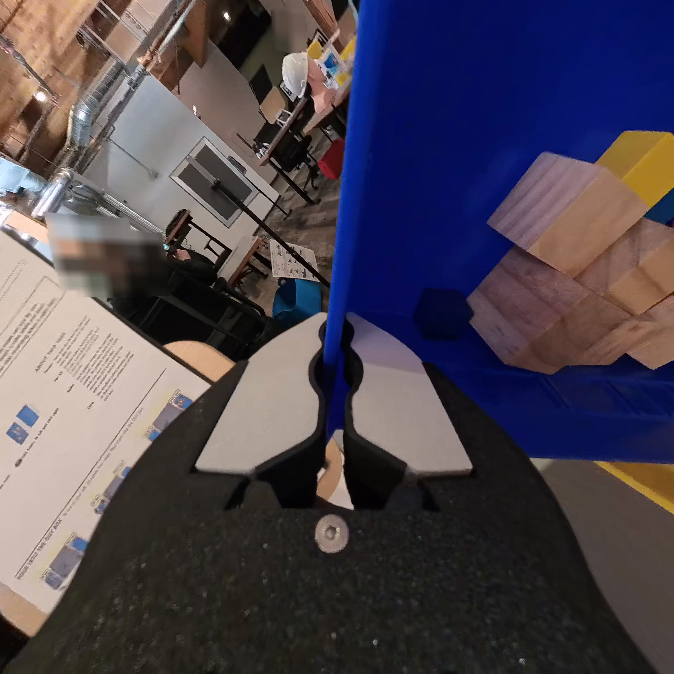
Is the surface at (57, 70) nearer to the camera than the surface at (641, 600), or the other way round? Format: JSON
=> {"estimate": "surface at (641, 600)"}
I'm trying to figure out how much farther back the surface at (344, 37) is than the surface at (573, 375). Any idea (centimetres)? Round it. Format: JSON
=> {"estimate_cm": 288}
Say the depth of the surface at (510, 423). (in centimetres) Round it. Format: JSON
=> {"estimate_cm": 15}
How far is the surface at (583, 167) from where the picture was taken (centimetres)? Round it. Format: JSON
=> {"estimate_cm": 12}
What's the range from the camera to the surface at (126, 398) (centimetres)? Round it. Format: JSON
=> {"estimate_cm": 29}
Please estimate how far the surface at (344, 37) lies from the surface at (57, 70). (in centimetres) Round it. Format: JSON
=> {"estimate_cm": 357}
